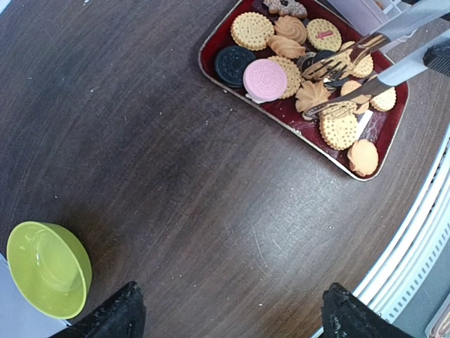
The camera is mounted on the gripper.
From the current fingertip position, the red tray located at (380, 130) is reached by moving 0.184 metres to the right, 0.035 metres up and 0.193 metres forward.
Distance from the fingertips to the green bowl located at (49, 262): 0.257 metres.
